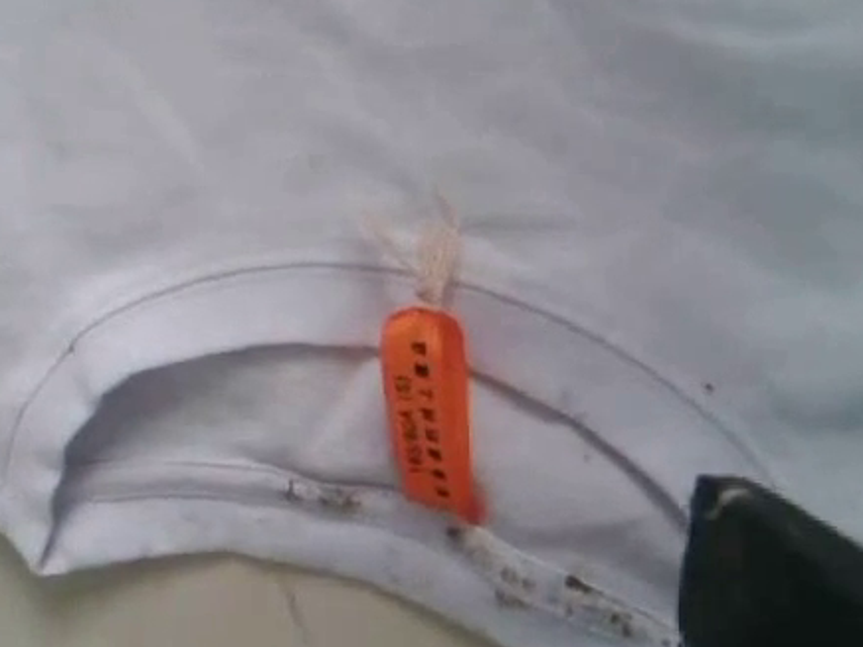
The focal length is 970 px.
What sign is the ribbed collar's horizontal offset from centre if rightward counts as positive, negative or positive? negative
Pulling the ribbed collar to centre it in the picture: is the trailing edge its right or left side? left
